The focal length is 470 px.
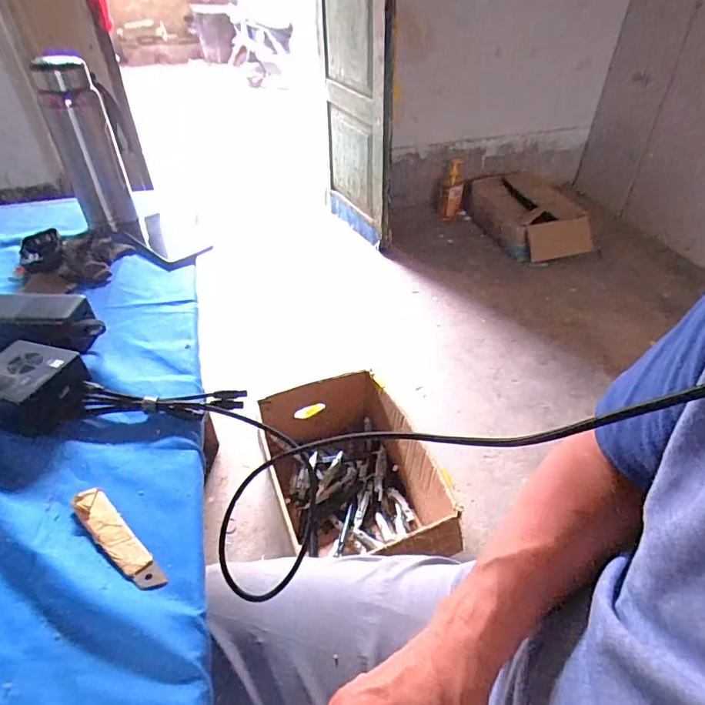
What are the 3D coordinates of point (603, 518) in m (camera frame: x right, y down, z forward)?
(0.176, 0.117, 0.330)

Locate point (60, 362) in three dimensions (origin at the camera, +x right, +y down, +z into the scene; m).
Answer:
(-0.272, 0.009, 0.436)

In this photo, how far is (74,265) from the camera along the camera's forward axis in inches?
24.55

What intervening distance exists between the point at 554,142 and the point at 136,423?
6.828 ft

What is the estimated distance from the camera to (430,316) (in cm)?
152.3

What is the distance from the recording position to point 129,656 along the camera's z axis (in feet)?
0.966

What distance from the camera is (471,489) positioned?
1079 mm

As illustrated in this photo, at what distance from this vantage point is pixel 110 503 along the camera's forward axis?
375mm

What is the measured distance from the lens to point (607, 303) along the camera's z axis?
5.174ft

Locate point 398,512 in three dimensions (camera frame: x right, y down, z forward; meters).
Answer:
(0.098, 0.344, 1.004)

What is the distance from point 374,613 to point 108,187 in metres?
0.687

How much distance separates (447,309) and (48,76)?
1.190 meters

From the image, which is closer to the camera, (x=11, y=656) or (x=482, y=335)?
(x=11, y=656)

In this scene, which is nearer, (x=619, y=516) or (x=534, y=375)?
(x=619, y=516)

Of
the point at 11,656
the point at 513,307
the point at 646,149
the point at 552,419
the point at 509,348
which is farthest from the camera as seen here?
the point at 646,149

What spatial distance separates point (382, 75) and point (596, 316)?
3.389 feet

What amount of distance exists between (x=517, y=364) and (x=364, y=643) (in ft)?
3.662

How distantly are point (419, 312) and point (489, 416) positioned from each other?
1.472 ft

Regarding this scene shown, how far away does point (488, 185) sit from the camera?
74.32 inches

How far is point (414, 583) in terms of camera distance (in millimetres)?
410

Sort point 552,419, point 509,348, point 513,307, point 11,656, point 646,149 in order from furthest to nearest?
1. point 646,149
2. point 513,307
3. point 509,348
4. point 552,419
5. point 11,656

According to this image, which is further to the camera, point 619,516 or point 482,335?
point 482,335

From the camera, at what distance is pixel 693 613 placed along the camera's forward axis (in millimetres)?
212
